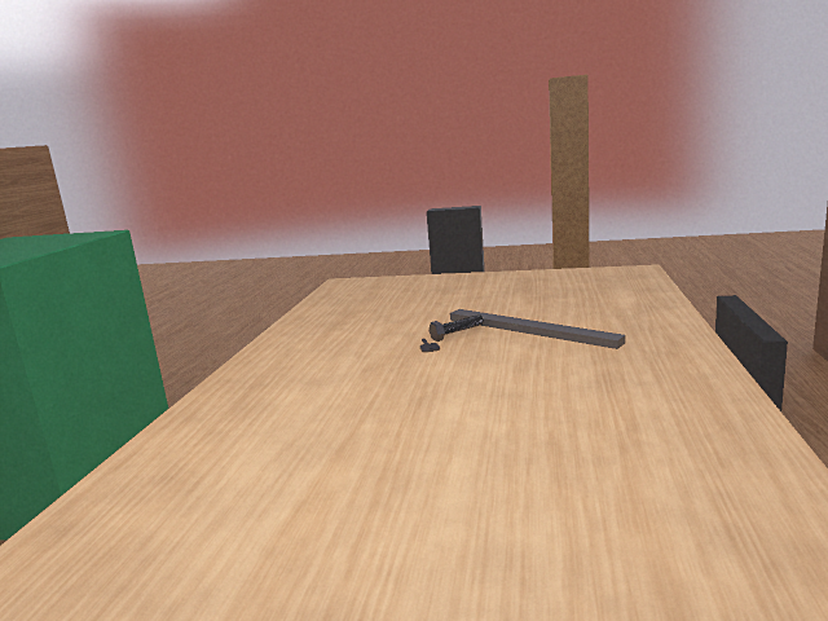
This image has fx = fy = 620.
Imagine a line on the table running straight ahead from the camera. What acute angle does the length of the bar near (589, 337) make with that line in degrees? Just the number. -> 47
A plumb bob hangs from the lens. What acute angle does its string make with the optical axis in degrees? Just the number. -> 73
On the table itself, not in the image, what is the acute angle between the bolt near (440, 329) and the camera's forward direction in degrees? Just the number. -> 62
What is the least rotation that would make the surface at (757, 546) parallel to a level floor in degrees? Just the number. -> 0
